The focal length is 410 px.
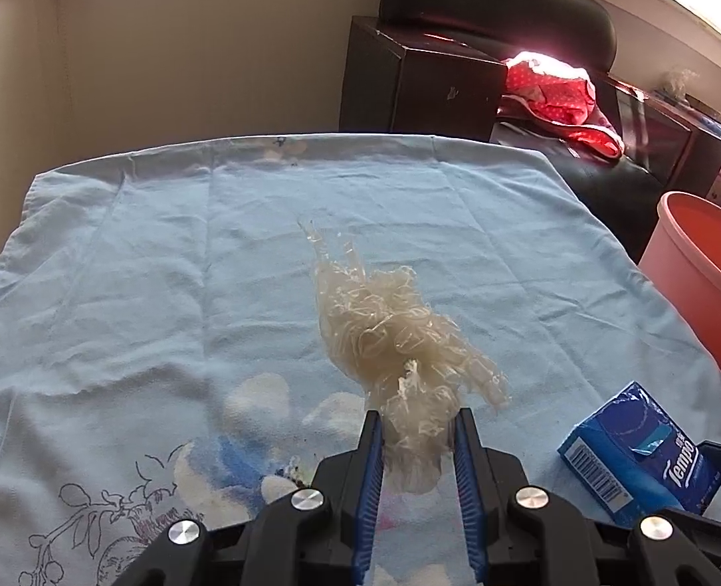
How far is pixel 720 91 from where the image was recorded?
52.55 inches

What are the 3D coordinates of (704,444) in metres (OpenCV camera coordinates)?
(0.163, 0.072, 0.135)

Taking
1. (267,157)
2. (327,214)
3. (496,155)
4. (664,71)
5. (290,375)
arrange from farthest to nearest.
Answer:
(664,71)
(496,155)
(267,157)
(327,214)
(290,375)

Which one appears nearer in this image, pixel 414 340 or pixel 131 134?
pixel 414 340

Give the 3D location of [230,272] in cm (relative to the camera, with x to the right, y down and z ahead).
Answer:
(-8.1, -1.4, 24.6)

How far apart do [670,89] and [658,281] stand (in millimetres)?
1815

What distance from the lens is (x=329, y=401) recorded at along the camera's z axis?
0.185 meters

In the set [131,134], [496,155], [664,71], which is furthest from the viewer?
[664,71]

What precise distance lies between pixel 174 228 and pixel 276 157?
11.9 cm

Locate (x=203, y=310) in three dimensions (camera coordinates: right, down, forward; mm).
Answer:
(-90, 9, 220)

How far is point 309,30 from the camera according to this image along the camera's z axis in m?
1.084

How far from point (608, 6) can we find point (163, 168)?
1650mm

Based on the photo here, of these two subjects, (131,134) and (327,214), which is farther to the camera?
(131,134)

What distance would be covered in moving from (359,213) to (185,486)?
22.2 centimetres

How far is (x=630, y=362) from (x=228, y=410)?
0.228 meters

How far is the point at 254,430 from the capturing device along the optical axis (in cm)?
16.9

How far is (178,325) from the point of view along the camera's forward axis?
0.210m

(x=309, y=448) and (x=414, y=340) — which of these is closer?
(x=414, y=340)

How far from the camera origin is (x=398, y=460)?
0.365 feet

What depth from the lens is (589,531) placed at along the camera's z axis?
0.062m

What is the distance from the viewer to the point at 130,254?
0.832 ft

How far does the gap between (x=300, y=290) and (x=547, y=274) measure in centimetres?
17.1

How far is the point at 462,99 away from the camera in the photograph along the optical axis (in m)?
0.614
